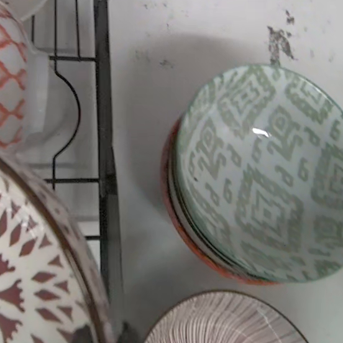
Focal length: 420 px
foreground pick, the spot at (14, 61) vs the spot at (245, 325) ... the spot at (14, 61)
the spot at (112, 326) range from camera ... 0.093 m
true distance the spot at (222, 218) to the spot at (305, 204) ... 0.055 m
